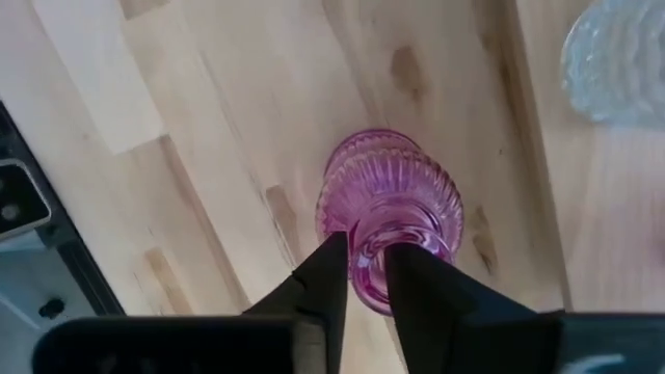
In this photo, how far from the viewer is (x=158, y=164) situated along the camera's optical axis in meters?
0.20

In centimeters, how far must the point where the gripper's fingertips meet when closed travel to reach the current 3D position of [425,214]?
2.2

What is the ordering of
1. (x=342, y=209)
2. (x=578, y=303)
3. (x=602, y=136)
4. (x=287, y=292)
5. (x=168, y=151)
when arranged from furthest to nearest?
(x=168, y=151), (x=578, y=303), (x=602, y=136), (x=342, y=209), (x=287, y=292)

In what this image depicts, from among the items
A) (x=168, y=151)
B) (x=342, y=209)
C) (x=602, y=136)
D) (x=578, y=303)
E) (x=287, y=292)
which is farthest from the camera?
(x=168, y=151)

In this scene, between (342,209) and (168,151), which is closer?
(342,209)

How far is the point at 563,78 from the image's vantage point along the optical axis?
0.469ft

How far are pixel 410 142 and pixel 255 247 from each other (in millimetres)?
118

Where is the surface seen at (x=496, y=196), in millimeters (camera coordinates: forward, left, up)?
(205, -96, -6)

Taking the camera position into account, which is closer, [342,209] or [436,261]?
[436,261]

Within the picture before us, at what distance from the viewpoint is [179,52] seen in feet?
0.60

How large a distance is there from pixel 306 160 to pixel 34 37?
16.2cm

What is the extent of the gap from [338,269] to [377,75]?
13.7 cm

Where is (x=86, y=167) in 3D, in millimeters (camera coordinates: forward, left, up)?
(204, 154, 12)

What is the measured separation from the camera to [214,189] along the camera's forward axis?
20.6 cm

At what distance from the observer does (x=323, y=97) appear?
190mm

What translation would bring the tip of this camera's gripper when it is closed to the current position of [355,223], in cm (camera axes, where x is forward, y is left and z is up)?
(0.6, 0.5, 0.6)

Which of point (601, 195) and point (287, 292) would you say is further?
point (601, 195)

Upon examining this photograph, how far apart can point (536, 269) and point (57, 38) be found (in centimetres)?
31.6

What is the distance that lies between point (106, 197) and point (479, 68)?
0.772ft

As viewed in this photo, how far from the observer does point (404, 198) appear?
0.12 m

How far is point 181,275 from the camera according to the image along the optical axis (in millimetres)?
224

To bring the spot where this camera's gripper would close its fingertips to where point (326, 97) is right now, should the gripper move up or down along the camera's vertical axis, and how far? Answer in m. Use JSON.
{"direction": "up", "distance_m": 0.069}

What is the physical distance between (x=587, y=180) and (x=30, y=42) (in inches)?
11.67

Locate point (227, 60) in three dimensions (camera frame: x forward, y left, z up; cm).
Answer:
(18.5, 6.2, 7.0)

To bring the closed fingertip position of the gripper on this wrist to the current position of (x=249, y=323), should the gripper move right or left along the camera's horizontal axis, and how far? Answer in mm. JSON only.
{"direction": "left", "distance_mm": 20}

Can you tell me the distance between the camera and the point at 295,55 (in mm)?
184

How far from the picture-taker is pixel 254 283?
0.23 meters
